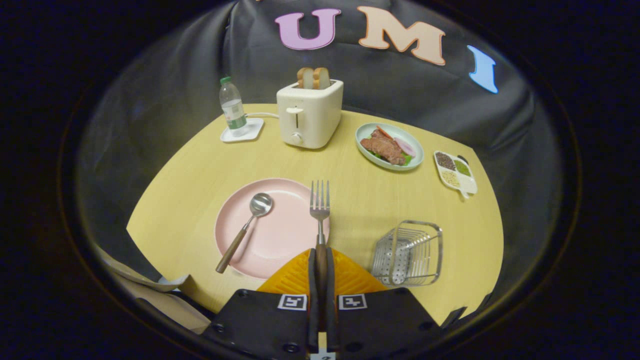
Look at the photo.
### i need the depth for the surface at x=291, y=169
(in m) Return JSON.
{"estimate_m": 0.386}

### Check which of the surface at x=392, y=116 and the surface at x=187, y=154 is farther from the camera. Return JSON.
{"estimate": "surface at x=392, y=116"}

### Which is closest to the camera between the surface at x=218, y=83 and the surface at x=294, y=272? Return JSON.
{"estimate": "surface at x=294, y=272"}

### camera distance: the surface at x=364, y=93 less than the surface at x=203, y=159? Return JSON.
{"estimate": false}

### Checking: how far is the surface at x=294, y=272 from the surface at x=364, y=93? (in m) Return JSON.
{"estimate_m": 0.710}

### Measure the surface at x=203, y=159 to the surface at x=291, y=169, straight line. (in m) Return JSON.
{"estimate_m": 0.301}

